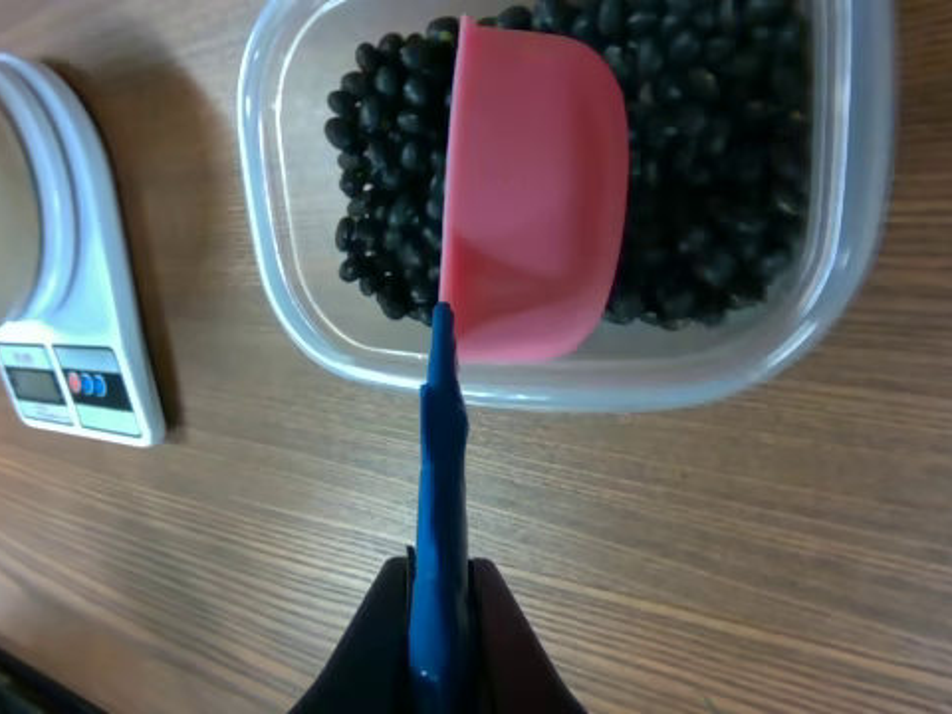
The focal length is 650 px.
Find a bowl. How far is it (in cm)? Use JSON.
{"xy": [641, 367], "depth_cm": 14.9}
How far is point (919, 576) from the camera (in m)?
0.190
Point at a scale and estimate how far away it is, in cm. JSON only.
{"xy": [68, 348], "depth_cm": 37.2}
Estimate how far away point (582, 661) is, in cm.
26.1
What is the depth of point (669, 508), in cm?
22.6
